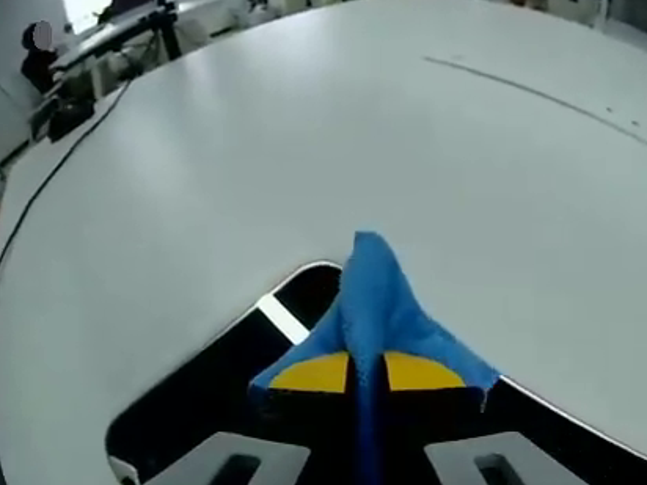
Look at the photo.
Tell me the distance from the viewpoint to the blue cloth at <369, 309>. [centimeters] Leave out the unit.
12.3

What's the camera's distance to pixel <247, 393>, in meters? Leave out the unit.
0.128

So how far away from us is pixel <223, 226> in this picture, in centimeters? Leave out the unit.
20.3

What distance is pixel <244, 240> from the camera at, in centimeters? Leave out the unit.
19.3

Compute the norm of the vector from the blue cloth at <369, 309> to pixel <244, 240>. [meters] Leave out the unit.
0.098

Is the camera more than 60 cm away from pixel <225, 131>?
Nope

